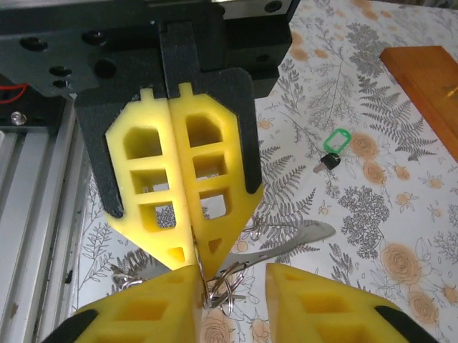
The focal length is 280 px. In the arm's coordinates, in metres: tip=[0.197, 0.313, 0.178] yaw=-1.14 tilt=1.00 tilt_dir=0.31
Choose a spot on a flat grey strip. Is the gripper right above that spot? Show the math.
Flat grey strip: pixel (294, 240)
Spot straight below the gripper: (198, 315)
Error right in the picture ~ 0.092 m
Error up in the picture ~ 0.067 m
Picture right, in the arm's axes = (cos(yaw), sin(yaw)) = (cos(-1.14), sin(-1.14)) = (0.418, -0.909)
Picture up, in the arm's axes = (-sin(yaw), cos(yaw)) = (0.909, 0.418)
Move = error right * picture right + error up * picture up = 0.092 * (0.418, -0.909) + 0.067 * (0.909, 0.418) = (0.099, -0.056) m
Target = tip + move = (0.197, 0.313) + (0.099, -0.056) = (0.296, 0.257) m
Length of the move = sqrt(0.099**2 + (-0.056)**2) = 0.114 m
Lined up (within 0.02 m)? 0.114 >= 0.02, so no
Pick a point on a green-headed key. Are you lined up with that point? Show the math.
Green-headed key: pixel (333, 141)
Spot straight below the gripper: (198, 315)
Error right in the picture ~ 0.159 m
Error up in the picture ~ 0.194 m
Picture right, in the arm's axes = (cos(yaw), sin(yaw)) = (cos(-1.14), sin(-1.14)) = (0.418, -0.909)
Picture up, in the arm's axes = (-sin(yaw), cos(yaw)) = (0.909, 0.418)
Move = error right * picture right + error up * picture up = 0.159 * (0.418, -0.909) + 0.194 * (0.909, 0.418) = (0.243, -0.063) m
Target = tip + move = (0.197, 0.313) + (0.243, -0.063) = (0.440, 0.250) m
Length of the move = sqrt(0.243**2 + (-0.063)**2) = 0.251 m
Lined up (within 0.02 m)? 0.251 >= 0.02, so no
